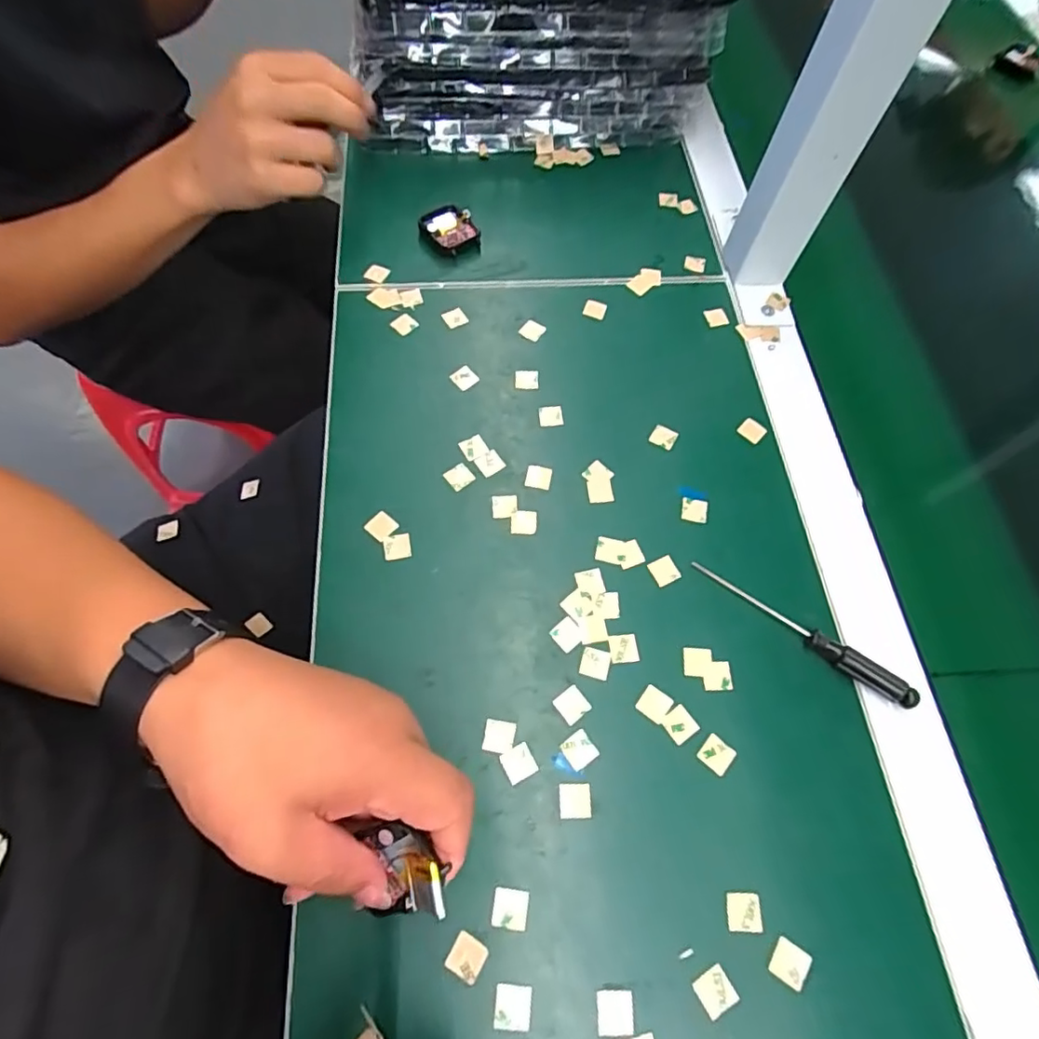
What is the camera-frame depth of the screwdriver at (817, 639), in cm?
32.5
